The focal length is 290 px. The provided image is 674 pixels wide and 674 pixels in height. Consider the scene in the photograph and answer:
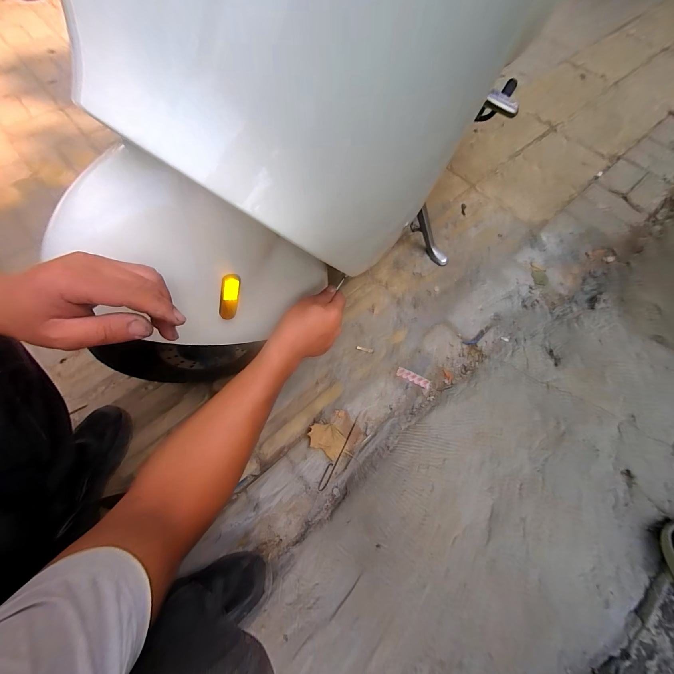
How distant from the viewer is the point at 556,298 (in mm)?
758

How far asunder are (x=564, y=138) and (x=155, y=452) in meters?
1.51

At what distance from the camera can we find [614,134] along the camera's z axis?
105.6 cm

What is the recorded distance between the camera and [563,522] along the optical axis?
476 millimetres

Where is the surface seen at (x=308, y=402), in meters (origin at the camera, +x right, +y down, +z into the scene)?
(-0.064, 0.146, 0.644)

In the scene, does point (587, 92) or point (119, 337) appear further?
point (587, 92)

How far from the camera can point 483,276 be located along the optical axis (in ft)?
2.57

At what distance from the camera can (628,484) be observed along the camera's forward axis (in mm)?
487

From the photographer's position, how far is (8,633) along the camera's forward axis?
14.6 cm

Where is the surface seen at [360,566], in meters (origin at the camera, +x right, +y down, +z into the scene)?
(0.038, 0.376, 0.472)

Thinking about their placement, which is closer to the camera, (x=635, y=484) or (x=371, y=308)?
(x=635, y=484)

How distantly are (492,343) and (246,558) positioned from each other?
67.5 cm

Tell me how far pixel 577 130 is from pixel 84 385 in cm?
174.4

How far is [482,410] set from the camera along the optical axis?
1.976 feet

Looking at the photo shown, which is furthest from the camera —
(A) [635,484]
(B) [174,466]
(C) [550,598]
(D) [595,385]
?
(D) [595,385]

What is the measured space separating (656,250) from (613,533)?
799mm

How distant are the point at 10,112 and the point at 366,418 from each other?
1.62 meters

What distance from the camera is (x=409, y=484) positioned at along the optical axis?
1.724 feet

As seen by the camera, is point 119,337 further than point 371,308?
No

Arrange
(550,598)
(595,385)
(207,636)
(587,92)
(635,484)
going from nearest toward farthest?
(207,636) → (550,598) → (635,484) → (595,385) → (587,92)

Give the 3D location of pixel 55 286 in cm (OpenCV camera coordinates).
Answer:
(-19.1, -3.4, 19.5)

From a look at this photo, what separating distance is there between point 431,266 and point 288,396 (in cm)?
51.8

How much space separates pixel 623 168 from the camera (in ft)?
3.23
